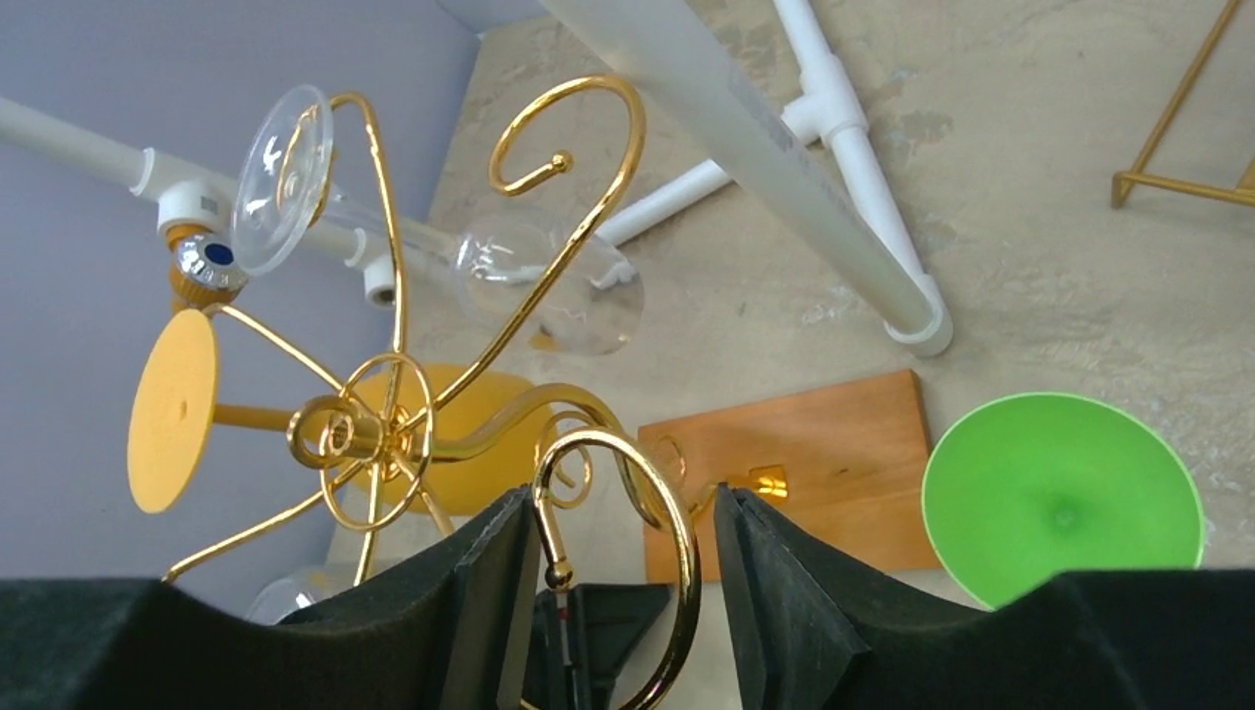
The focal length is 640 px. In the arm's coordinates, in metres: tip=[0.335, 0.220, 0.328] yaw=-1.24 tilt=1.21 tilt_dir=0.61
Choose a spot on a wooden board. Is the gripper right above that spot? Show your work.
Wooden board: pixel (842, 432)
Going straight down, the gripper lands at: (939, 531)
Gap right in the picture ≈ -0.047 m
Gap up in the picture ≈ 0.063 m
Picture right, in the arm's axes = (cos(yaw), sin(yaw)) = (cos(-1.24), sin(-1.24)) = (0.325, -0.946)
Picture up, in the arm's axes = (-sin(yaw), cos(yaw)) = (0.946, 0.325)
Move = gap right × picture right + gap up × picture up = -0.047 × (0.325, -0.946) + 0.063 × (0.946, 0.325) = (0.044, 0.065) m
Goal = tip + move = (0.335, 0.220) + (0.044, 0.065) = (0.379, 0.285) m
Length of the move = √(0.044² + 0.065²) = 0.078 m
Lined up (within 0.02 m)? 0.078 ≥ 0.02, so no
